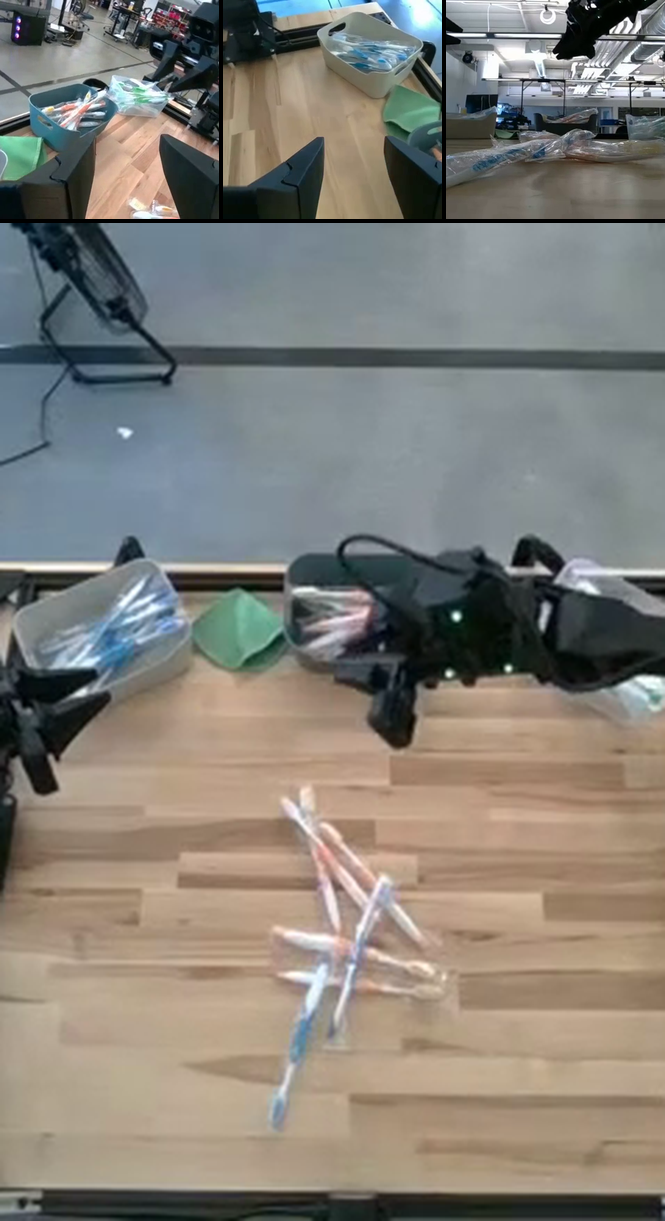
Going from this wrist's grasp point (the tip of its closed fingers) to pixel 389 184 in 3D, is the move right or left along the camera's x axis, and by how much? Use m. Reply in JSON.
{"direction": "right", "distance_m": 0.075}

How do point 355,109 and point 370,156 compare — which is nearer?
point 370,156

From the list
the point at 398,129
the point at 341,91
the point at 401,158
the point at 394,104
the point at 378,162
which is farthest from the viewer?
the point at 341,91

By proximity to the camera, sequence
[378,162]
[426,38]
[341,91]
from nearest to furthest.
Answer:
[378,162], [341,91], [426,38]

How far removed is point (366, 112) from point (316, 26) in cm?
31.7

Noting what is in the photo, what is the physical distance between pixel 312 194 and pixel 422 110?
0.338 m

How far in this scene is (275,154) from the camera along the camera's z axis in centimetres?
34.7

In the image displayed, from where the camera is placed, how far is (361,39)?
43.4 centimetres

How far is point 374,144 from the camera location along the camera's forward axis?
347 millimetres

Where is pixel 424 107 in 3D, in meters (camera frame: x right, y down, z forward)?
(0.175, -0.003, 0.370)

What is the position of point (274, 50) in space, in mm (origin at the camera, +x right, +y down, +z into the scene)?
(-143, -145, 488)

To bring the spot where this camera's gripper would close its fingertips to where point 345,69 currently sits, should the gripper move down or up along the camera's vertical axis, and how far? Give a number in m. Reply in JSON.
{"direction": "up", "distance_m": 0.104}

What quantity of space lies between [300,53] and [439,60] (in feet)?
5.290

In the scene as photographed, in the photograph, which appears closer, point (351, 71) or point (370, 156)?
point (370, 156)

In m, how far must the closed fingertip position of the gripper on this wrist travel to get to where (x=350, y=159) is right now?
0.235

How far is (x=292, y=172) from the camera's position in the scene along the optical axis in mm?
65

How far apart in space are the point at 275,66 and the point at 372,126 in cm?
28.2

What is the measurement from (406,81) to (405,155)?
38.4 cm

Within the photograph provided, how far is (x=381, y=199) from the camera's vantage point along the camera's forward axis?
29.3 cm

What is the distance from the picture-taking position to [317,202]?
88 mm

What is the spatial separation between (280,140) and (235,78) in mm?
214

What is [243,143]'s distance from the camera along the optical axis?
0.363m

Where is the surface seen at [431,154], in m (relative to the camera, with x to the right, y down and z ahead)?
(0.155, 0.070, 0.299)

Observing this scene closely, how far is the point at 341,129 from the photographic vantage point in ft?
1.215

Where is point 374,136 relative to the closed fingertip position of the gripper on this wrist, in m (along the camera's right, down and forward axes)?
(0.063, 0.030, 0.249)

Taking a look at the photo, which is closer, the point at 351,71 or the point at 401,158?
the point at 401,158

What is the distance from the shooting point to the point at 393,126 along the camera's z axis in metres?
0.361
